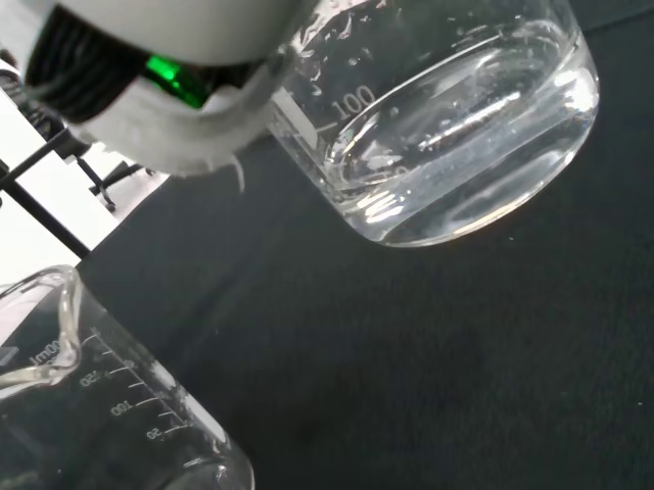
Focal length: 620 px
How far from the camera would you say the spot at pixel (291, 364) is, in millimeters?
261 millimeters
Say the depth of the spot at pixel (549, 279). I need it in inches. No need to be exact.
9 inches
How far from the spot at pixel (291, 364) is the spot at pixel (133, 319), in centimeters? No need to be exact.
16 centimeters
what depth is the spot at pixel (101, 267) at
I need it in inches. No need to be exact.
19 inches
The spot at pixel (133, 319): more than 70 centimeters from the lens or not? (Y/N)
N
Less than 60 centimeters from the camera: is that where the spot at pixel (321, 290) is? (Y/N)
Y
